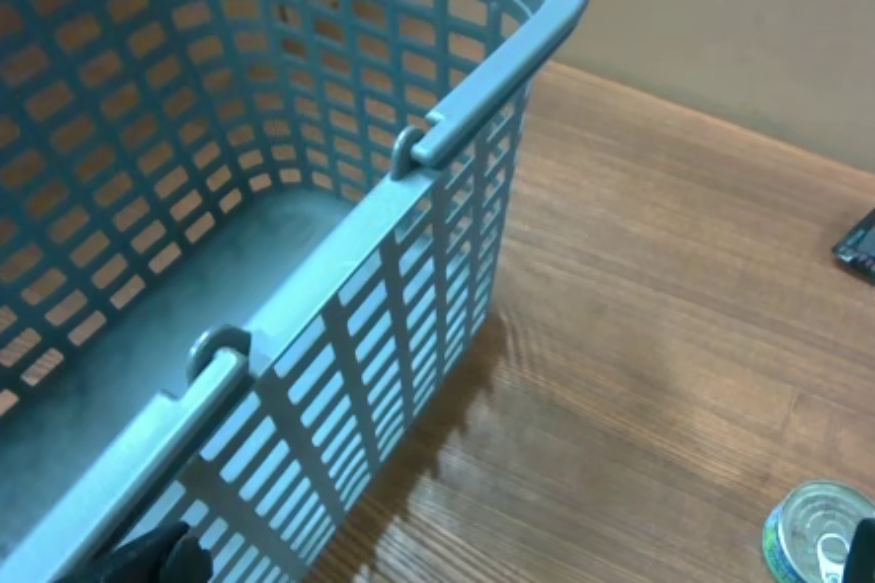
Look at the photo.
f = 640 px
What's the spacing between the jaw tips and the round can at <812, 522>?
371mm
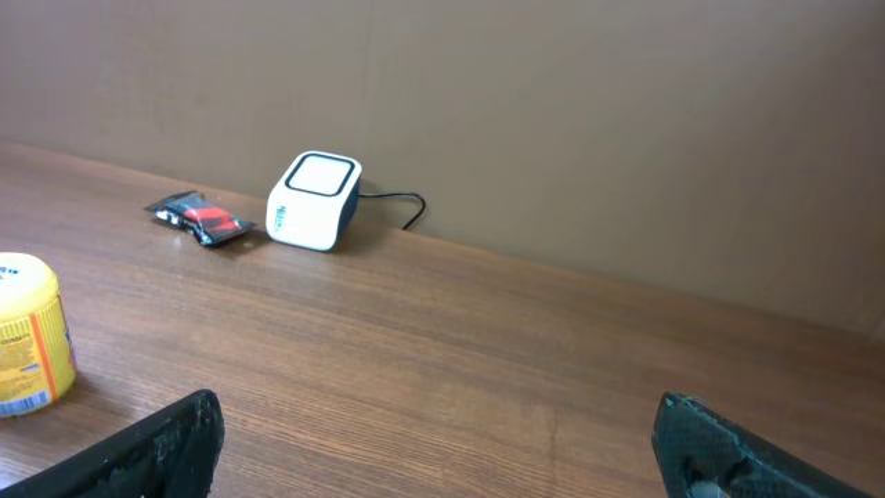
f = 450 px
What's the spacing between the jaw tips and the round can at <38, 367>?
312mm
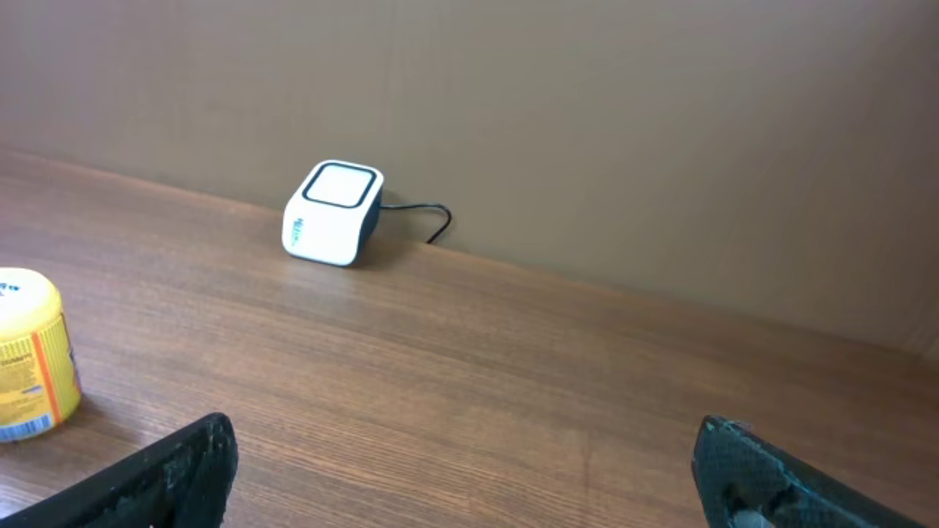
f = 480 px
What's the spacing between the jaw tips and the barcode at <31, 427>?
321mm
